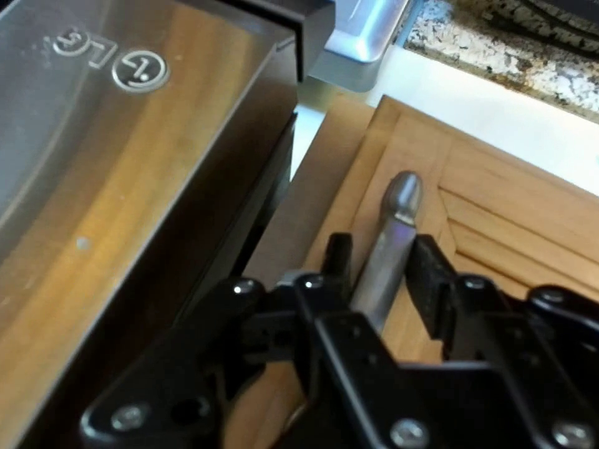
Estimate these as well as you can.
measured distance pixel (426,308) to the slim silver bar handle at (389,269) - 26 mm
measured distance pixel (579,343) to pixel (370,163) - 129 mm
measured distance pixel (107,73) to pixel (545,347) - 145 mm
